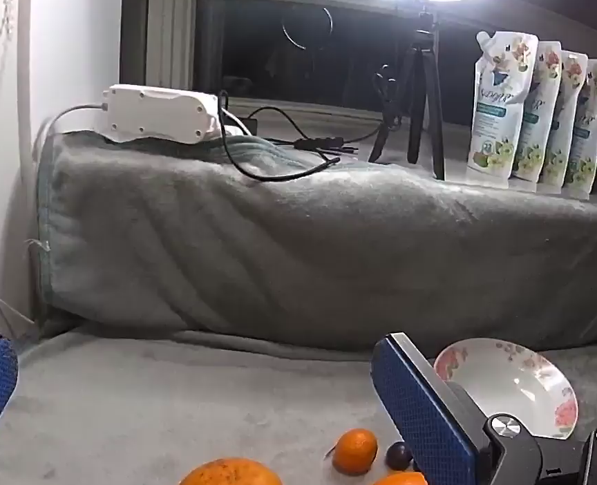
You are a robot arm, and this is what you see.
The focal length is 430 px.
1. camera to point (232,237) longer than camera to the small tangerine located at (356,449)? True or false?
true
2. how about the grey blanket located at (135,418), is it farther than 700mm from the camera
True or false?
false
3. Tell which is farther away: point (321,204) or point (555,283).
point (555,283)
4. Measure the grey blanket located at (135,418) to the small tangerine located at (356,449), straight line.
190mm
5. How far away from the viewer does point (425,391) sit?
91mm
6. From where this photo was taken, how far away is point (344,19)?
1069mm
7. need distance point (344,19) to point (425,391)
1178mm
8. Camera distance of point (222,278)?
419mm
